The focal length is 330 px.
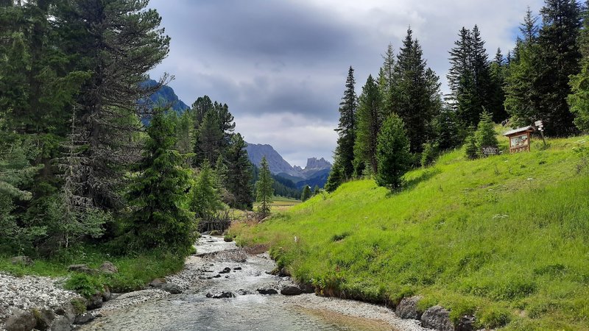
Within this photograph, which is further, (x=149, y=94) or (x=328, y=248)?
(x=149, y=94)

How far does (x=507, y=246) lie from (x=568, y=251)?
2.27 metres

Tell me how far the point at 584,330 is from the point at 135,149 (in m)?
26.9

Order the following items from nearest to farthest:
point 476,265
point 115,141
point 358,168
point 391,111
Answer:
point 476,265 → point 115,141 → point 391,111 → point 358,168

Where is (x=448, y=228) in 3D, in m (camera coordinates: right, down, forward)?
(8.88, 3.62, 19.14)

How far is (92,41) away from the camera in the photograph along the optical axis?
25.2m

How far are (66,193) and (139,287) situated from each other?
647 centimetres

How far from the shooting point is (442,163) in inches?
1540

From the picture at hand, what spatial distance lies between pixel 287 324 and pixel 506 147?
33.2m

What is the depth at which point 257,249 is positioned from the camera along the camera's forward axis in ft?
107

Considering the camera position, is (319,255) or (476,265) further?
(319,255)

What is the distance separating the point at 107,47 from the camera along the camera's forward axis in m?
25.9

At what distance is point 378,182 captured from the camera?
3541 centimetres

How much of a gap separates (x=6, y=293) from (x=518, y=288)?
1857 cm

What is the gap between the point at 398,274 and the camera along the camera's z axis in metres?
16.6

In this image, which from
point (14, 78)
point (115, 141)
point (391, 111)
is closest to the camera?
point (14, 78)

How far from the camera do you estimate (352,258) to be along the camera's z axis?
19.8m

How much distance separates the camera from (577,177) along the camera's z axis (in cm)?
1883

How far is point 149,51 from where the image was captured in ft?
86.0

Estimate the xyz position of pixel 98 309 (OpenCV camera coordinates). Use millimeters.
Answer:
(-8692, 6376, 14734)

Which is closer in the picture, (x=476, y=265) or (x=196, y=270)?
(x=476, y=265)

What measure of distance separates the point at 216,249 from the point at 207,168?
23331 mm

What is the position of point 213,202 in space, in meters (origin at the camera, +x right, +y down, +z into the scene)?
(-13.13, 6.05, 54.16)
